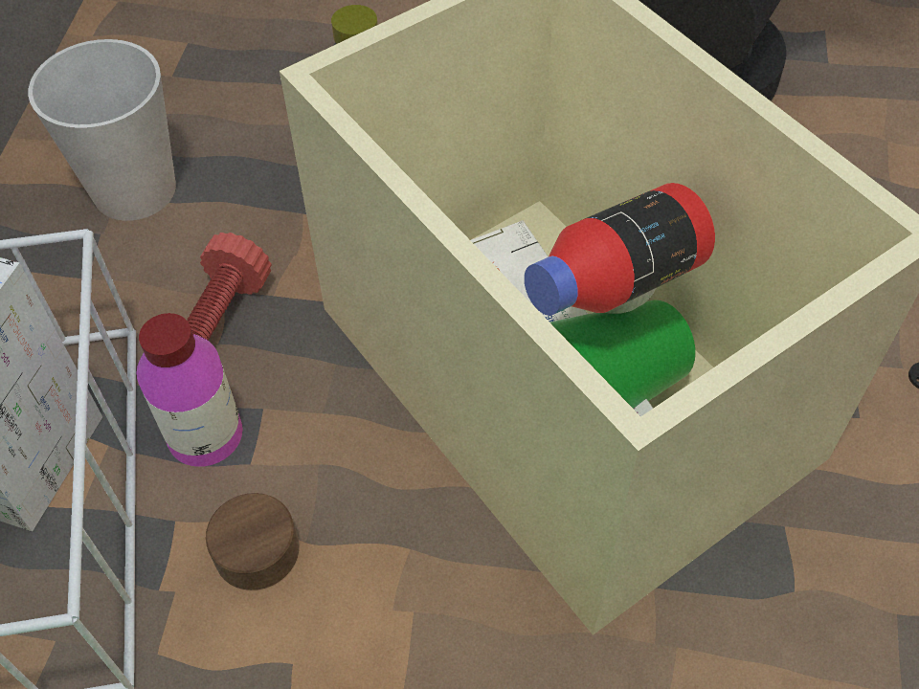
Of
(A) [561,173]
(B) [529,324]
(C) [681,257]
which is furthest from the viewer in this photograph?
(A) [561,173]

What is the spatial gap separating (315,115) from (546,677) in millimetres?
344

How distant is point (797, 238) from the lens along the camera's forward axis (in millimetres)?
604

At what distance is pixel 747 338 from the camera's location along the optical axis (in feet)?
2.282

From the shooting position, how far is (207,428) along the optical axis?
67.8 centimetres

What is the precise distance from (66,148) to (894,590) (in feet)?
2.038

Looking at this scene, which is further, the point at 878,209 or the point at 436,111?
the point at 436,111

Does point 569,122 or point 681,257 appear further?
point 569,122

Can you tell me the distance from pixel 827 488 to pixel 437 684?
27.8 centimetres

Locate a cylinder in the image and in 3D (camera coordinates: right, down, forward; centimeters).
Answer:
(253, 541), at (-12.3, 11.8, 65.0)

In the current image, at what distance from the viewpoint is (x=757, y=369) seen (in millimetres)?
487

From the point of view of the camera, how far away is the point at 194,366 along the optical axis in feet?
2.111

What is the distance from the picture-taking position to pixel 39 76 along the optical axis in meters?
0.772

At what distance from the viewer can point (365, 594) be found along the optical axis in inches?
25.95

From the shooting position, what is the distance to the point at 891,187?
846mm

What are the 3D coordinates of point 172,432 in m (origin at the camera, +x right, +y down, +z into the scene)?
(-0.179, 0.055, 0.678)

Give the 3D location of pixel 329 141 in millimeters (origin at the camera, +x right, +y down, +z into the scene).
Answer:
(-71, -111, 593)

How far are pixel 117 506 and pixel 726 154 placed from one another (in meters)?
0.415
